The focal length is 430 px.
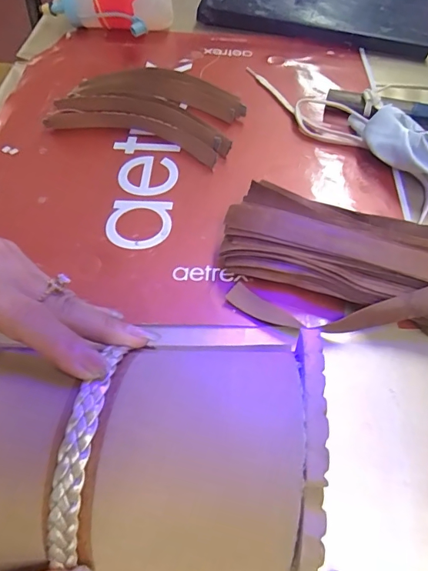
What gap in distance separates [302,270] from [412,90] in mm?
320

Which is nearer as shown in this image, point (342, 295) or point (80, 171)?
point (342, 295)

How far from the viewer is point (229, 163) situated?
423mm

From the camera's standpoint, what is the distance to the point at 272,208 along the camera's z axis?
0.337m

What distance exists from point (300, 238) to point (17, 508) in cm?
23.1

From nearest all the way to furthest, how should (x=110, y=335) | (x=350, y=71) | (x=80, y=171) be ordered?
(x=110, y=335)
(x=80, y=171)
(x=350, y=71)

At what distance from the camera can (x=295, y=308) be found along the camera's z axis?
1.110 ft

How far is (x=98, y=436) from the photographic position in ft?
0.624

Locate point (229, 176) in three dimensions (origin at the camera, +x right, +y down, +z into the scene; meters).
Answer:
(0.016, -0.108, 0.416)

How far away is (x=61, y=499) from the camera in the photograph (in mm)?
187

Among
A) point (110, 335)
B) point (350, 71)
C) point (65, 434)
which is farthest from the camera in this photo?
point (350, 71)

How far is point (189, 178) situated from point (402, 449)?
291 millimetres

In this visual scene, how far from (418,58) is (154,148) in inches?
14.46

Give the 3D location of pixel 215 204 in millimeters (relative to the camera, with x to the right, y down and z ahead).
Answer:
(4, -77, 396)

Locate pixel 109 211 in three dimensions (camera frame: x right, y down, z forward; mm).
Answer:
(-91, -69, 396)

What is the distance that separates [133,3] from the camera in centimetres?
51.0

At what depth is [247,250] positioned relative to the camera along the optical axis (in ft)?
1.088

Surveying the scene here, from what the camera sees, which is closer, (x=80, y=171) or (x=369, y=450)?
(x=369, y=450)

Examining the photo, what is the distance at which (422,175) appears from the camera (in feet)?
1.274

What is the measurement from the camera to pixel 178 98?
1.509 feet

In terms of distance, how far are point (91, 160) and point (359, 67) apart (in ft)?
1.129

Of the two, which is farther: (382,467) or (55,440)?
(382,467)

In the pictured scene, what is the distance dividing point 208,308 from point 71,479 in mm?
178
